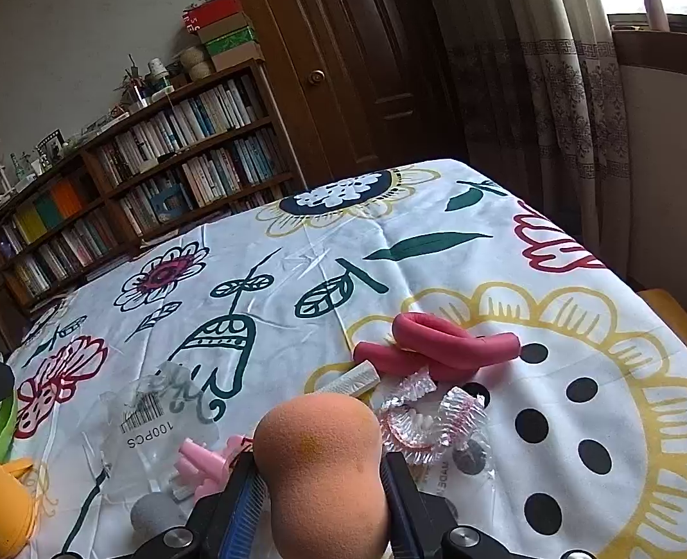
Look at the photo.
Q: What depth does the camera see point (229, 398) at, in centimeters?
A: 24.7 cm
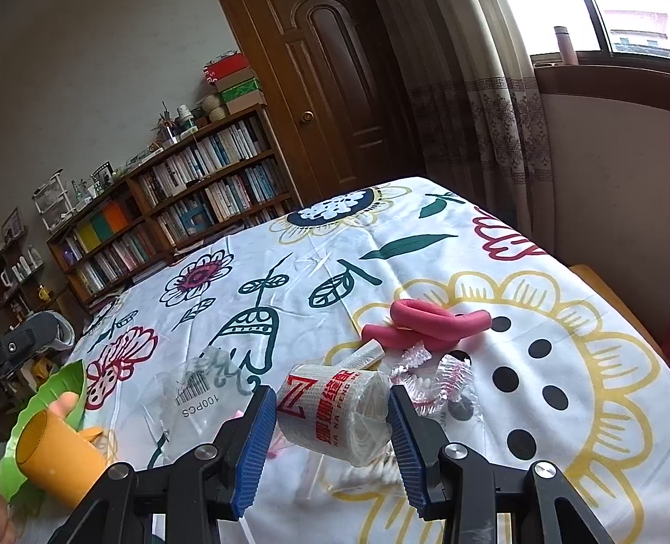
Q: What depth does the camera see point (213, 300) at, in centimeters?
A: 38.3 cm
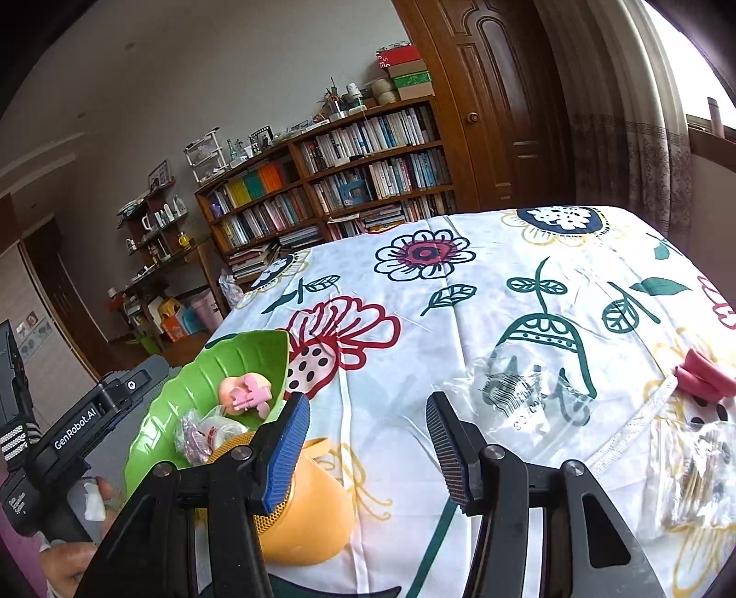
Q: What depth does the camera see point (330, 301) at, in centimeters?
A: 37.3 cm
